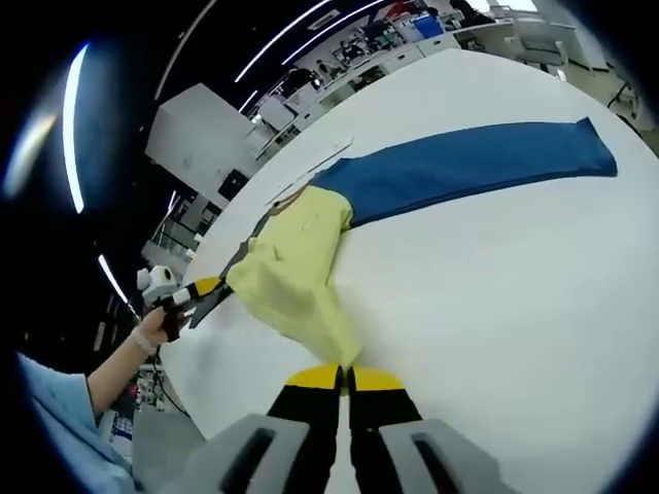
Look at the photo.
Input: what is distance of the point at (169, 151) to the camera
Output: 2122 millimetres
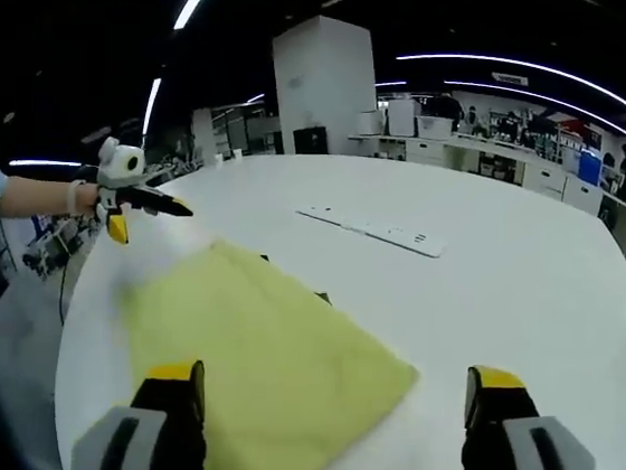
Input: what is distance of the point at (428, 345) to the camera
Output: 171 millimetres
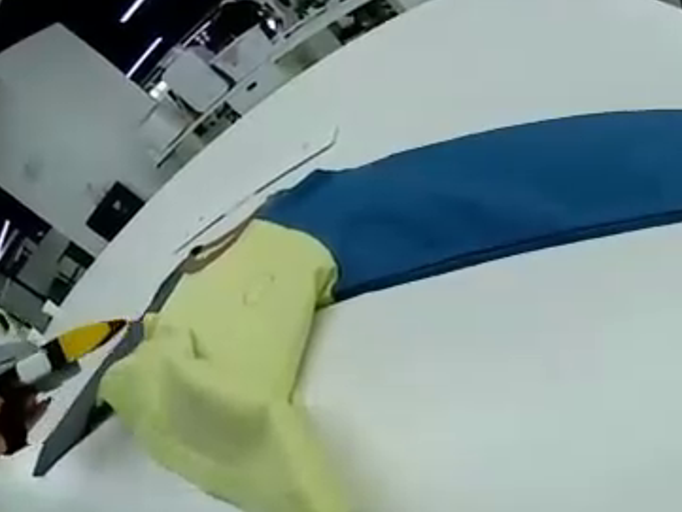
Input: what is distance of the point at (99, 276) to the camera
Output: 1026 millimetres
